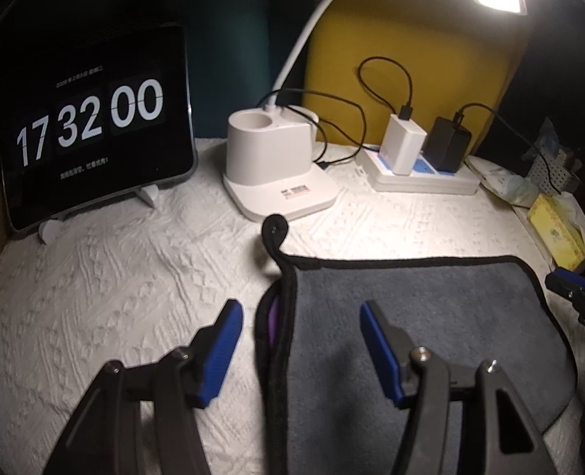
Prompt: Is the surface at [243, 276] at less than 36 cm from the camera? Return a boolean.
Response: True

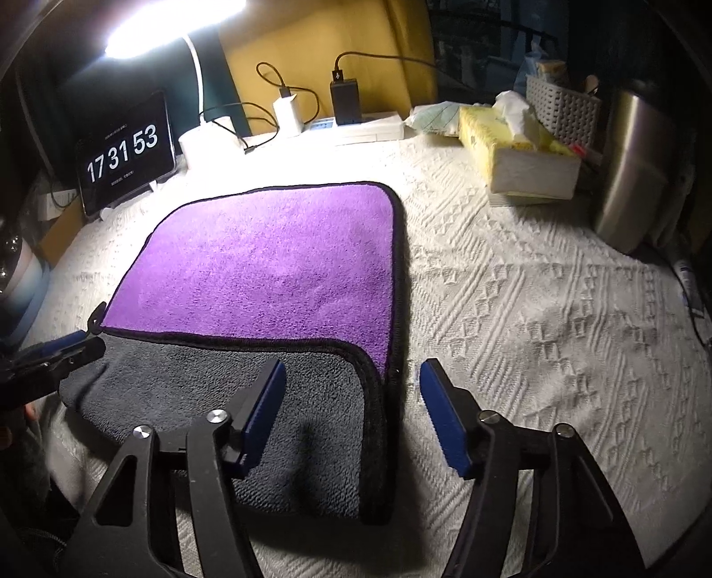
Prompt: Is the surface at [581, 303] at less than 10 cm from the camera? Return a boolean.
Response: False

